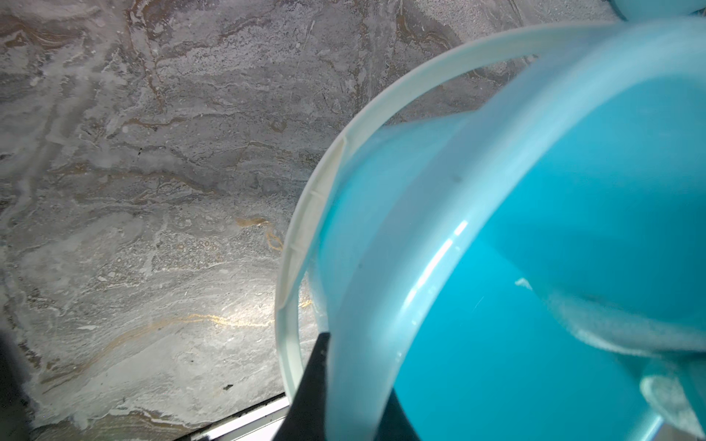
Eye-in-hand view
What depth does the camera see point (72, 242) at? In inches, please.
=> 7.4 inches.
Which is farther away in this picture, point (131, 313) or point (376, 42)?
=> Point (376, 42).
How much distance lies between point (224, 347) and point (376, 42), point to point? In inches, please.
=> 12.4 inches.
Is the separation between point (151, 105) and the camera under 20 inches?
=> Yes.
Let me check the distance from point (131, 313) to point (151, 105). In inches, please.
=> 6.2 inches.
distance from camera to point (339, 46)? In inches, please.
=> 9.6 inches.
What's the range from the camera to point (224, 347)? In inches, please.
=> 8.7 inches.
